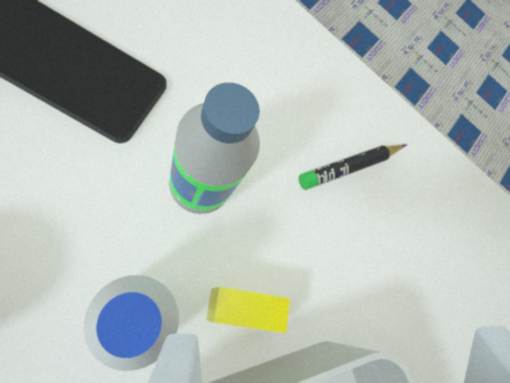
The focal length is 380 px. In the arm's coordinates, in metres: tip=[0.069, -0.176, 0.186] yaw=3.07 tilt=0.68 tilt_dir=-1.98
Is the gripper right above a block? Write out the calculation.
Block: at (248, 309)
Spot straight below the gripper: (220, 325)
Offset right in the picture ≈ 0.013 m
Offset up in the picture ≈ 0.012 m
Picture right, in the arm's axes = (cos(yaw), sin(yaw)) = (cos(3.07), sin(3.07)) = (-0.997, 0.072)
Picture up, in the arm's axes = (-sin(yaw), cos(yaw)) = (-0.072, -0.997)
Move = offset right · picture right + offset up · picture up = 0.013 · (-0.997, 0.072) + 0.012 · (-0.072, -0.997) = (-0.014, -0.011) m
New position = tip + move = (0.069, -0.176) + (-0.014, -0.011) = (0.055, -0.187) m
Distance to move = √((-0.014)² + (-0.011)²) = 0.018 m
Lined up (within 0.02 m)? 0.018 < 0.02, so yes
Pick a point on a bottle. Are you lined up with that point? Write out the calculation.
Bottle: at (129, 322)
Spot straight below the gripper: (220, 325)
Offset right in the picture ≈ -0.064 m
Offset up in the picture ≈ 0.009 m
Picture right, in the arm's axes = (cos(yaw), sin(yaw)) = (cos(3.07), sin(3.07)) = (-0.997, 0.072)
Picture up, in the arm's axes = (-sin(yaw), cos(yaw)) = (-0.072, -0.997)
Move = offset right · picture right + offset up · picture up = -0.064 · (-0.997, 0.072) + 0.009 · (-0.072, -0.997) = (0.063, -0.014) m
New position = tip + move = (0.069, -0.176) + (0.063, -0.014) = (0.132, -0.190) m
Distance to move = √(0.063² + (-0.014)²) = 0.065 m
Lined up (within 0.02 m)? 0.065 ≥ 0.02, so no
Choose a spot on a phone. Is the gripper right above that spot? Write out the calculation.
Phone: at (76, 70)
Spot straight below the gripper: (220, 325)
Offset right in the picture ≈ -0.123 m
Offset up in the picture ≈ 0.208 m
Picture right, in the arm's axes = (cos(yaw), sin(yaw)) = (cos(3.07), sin(3.07)) = (-0.997, 0.072)
Picture up, in the arm's axes = (-sin(yaw), cos(yaw)) = (-0.072, -0.997)
Move = offset right · picture right + offset up · picture up = -0.123 · (-0.997, 0.072) + 0.208 · (-0.072, -0.997) = (0.108, -0.216) m
New position = tip + move = (0.069, -0.176) + (0.108, -0.216) = (0.177, -0.392) m
Distance to move = √(0.108² + (-0.216)²) = 0.241 m
Lined up (within 0.02 m)? 0.241 ≥ 0.02, so no
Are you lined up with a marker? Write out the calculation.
Marker: at (347, 166)
Spot straight below the gripper: (220, 325)
Offset right in the picture ≈ 0.116 m
Offset up in the picture ≈ 0.136 m
Picture right, in the arm's axes = (cos(yaw), sin(yaw)) = (cos(3.07), sin(3.07)) = (-0.997, 0.072)
Picture up, in the arm's axes = (-sin(yaw), cos(yaw)) = (-0.072, -0.997)
Move = offset right · picture right + offset up · picture up = 0.116 · (-0.997, 0.072) + 0.136 · (-0.072, -0.997) = (-0.125, -0.127) m
New position = tip + move = (0.069, -0.176) + (-0.125, -0.127) = (-0.056, -0.303) m
Distance to move = √((-0.125)² + (-0.127)²) = 0.178 m
Lined up (within 0.02 m)? 0.178 ≥ 0.02, so no
